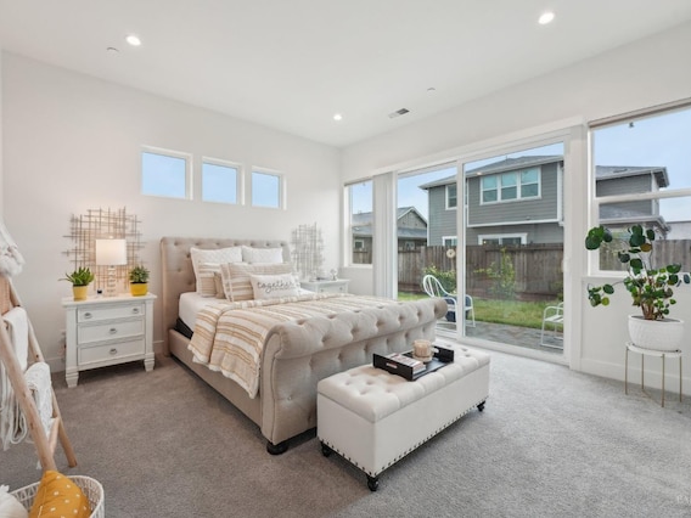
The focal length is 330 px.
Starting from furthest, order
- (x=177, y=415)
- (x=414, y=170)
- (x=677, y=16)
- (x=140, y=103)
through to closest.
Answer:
1. (x=414, y=170)
2. (x=140, y=103)
3. (x=677, y=16)
4. (x=177, y=415)

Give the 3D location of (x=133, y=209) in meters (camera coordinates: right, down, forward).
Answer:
(-2.30, -0.53, 3.47)

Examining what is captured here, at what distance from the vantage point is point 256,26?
8.56 ft

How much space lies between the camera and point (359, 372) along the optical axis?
1.94m

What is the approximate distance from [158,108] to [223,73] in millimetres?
984

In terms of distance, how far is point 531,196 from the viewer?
3.70m

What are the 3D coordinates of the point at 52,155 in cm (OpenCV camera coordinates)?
(-279, -99, 301)

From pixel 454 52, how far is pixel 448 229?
6.64ft

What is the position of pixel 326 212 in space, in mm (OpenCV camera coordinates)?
(-324, -768, 5416)

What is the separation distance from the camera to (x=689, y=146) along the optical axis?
287 cm

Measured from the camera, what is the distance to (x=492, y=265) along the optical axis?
402cm

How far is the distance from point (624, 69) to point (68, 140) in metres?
5.18

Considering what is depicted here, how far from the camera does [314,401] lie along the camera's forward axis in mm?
1969

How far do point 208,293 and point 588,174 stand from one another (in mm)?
3929

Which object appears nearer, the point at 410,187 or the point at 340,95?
the point at 340,95

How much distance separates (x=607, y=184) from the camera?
3229mm

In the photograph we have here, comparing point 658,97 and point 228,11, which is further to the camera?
point 658,97

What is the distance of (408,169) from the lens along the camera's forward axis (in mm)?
4718

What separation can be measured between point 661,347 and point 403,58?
3130mm

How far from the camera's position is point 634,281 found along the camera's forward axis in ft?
8.75

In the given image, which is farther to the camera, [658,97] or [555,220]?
[555,220]

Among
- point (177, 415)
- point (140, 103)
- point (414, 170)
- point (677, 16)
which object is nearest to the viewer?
point (177, 415)

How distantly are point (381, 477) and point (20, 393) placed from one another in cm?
158
